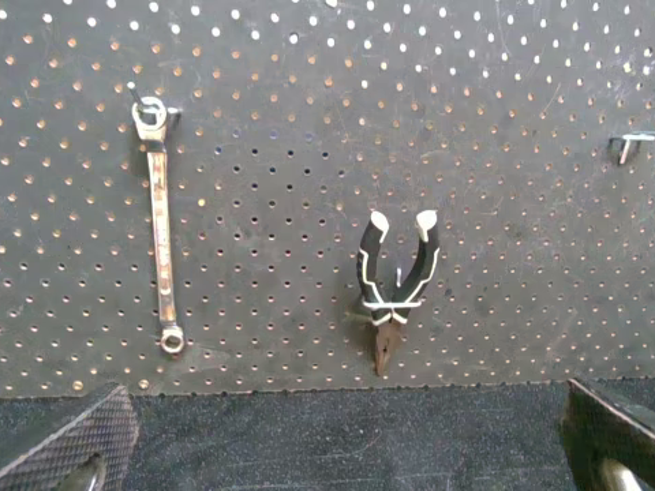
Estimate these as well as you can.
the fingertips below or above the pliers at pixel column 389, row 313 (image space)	Below
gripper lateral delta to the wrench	Left: 14.0 centimetres
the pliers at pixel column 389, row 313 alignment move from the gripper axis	Right: 2.8 centimetres / down: 12.5 centimetres
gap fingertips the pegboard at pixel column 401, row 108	27.3 centimetres
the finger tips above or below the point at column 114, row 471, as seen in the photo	Above
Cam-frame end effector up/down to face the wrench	Up
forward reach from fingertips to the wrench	22.8 centimetres
